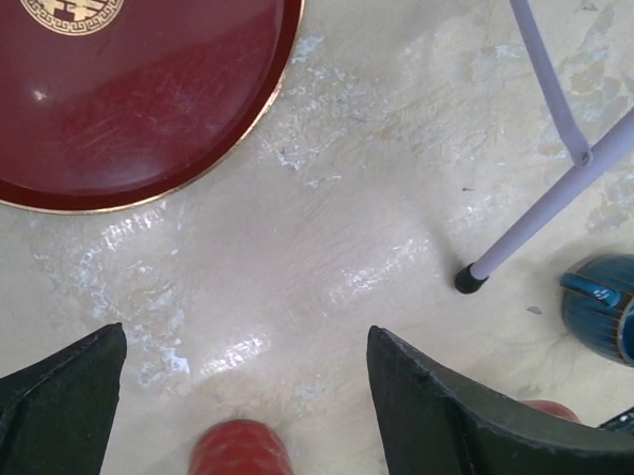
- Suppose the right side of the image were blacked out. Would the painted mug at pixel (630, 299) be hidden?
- Yes.
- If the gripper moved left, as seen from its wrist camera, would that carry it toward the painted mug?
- No.
